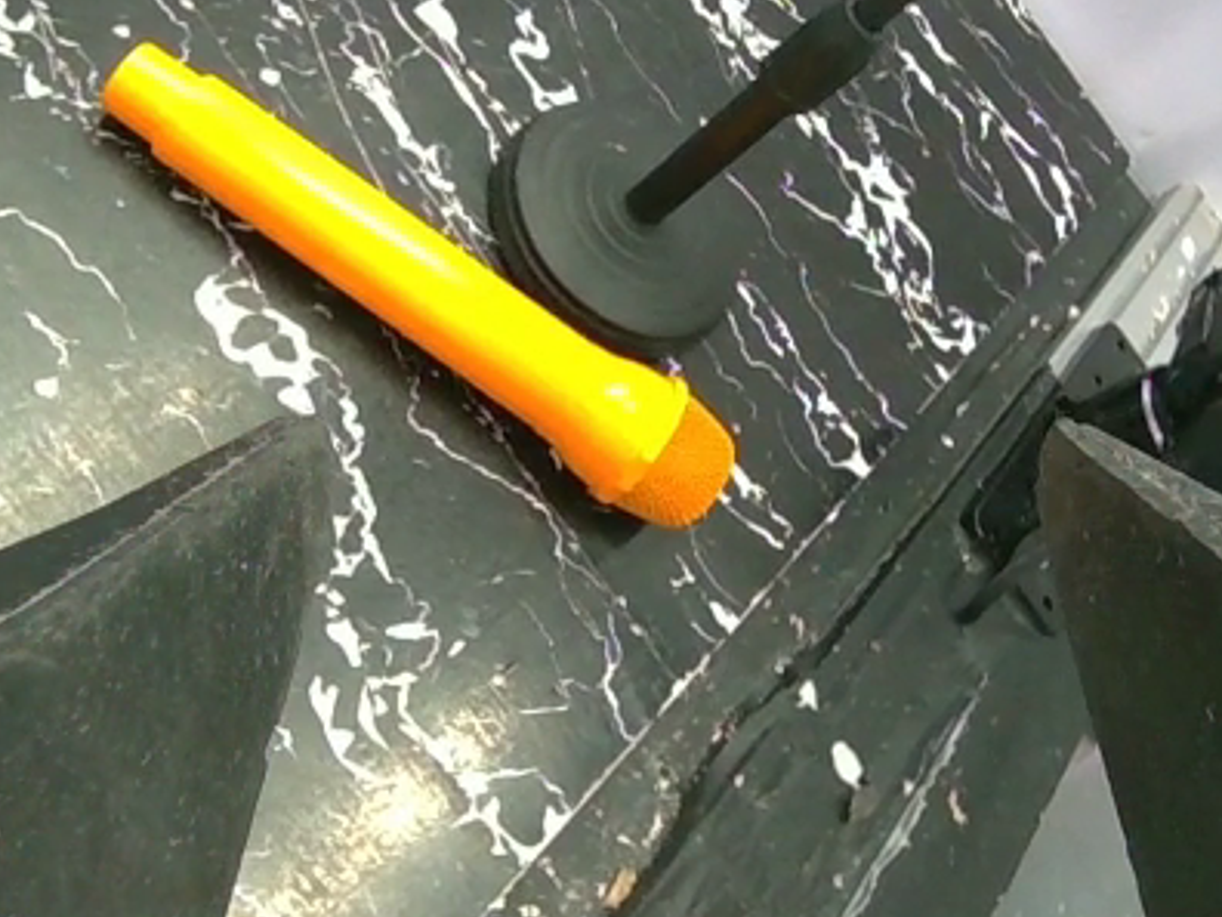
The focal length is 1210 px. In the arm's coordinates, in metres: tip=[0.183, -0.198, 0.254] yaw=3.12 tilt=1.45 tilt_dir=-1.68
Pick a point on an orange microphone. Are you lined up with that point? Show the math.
Orange microphone: at (649, 452)
Spot straight below the gripper: (143, 752)
Offset right in the picture ≈ 0.124 m
Offset up in the picture ≈ 0.102 m
Picture right, in the arm's axes = (cos(yaw), sin(yaw)) = (cos(3.12), sin(3.12)) = (-1.000, 0.022)
Picture up, in the arm's axes = (-sin(yaw), cos(yaw)) = (-0.022, -1.000)
Move = offset right × picture right + offset up × picture up = 0.124 × (-1.000, 0.022) + 0.102 × (-0.022, -1.000) = (-0.126, -0.099) m
New position = tip + move = (0.183, -0.198) + (-0.126, -0.099) = (0.057, -0.297) m
Distance to move = √((-0.126)² + (-0.099)²) = 0.160 m
Lined up (within 0.02 m)? 0.160 ≥ 0.02, so no
